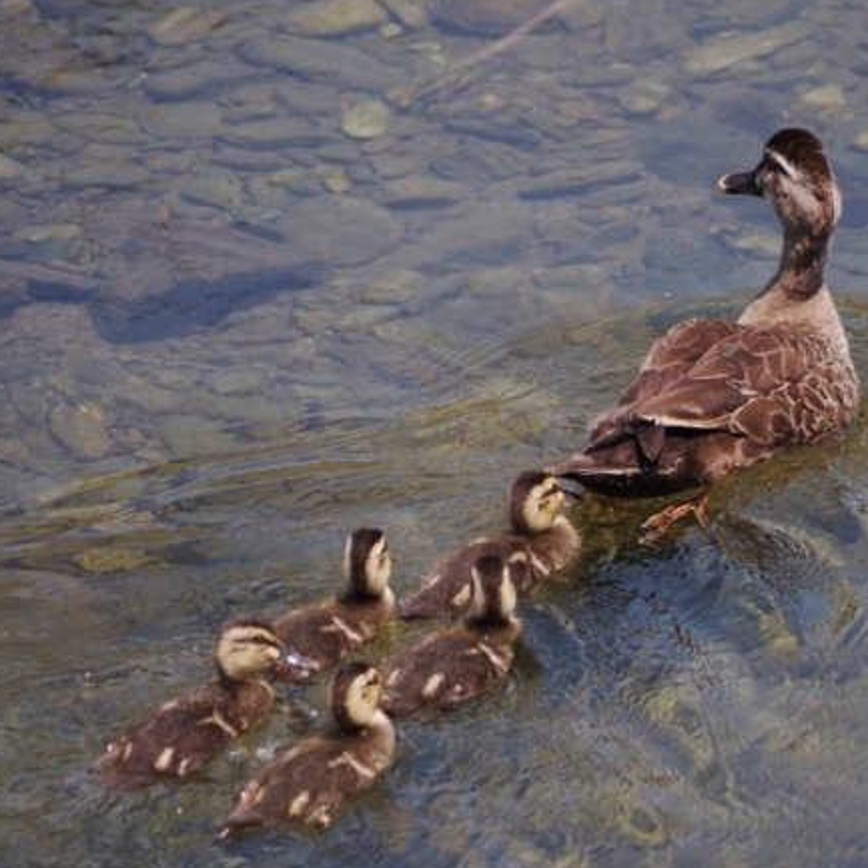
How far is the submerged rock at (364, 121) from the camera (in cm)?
1110.2
